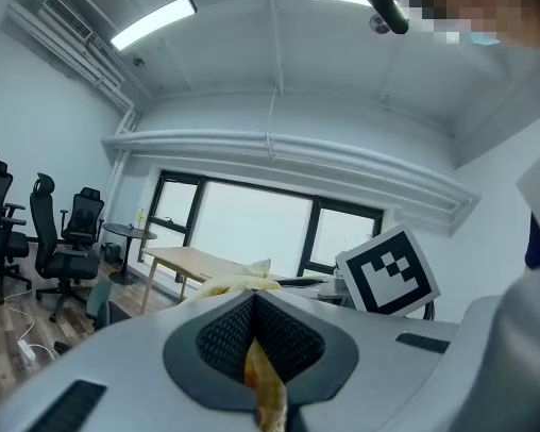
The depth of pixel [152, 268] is 1.24 m.
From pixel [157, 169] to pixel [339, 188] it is 3.02 m.
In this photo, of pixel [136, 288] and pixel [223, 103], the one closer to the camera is pixel [136, 288].
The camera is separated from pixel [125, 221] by 2.22 m.
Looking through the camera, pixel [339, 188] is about 1.96 m away.
